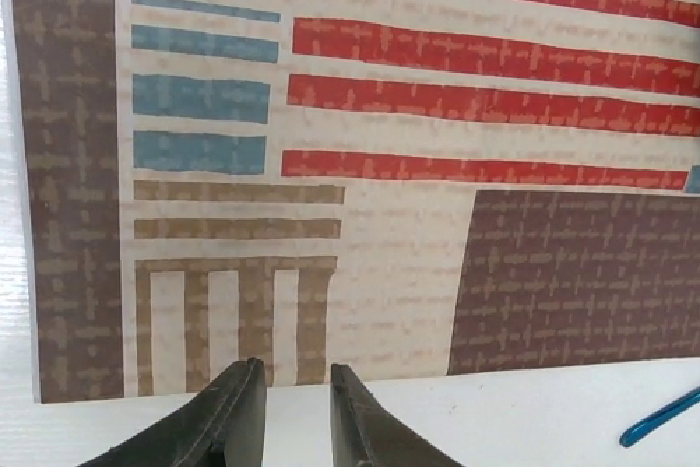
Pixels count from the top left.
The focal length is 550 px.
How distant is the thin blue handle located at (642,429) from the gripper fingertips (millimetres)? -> 264 mm
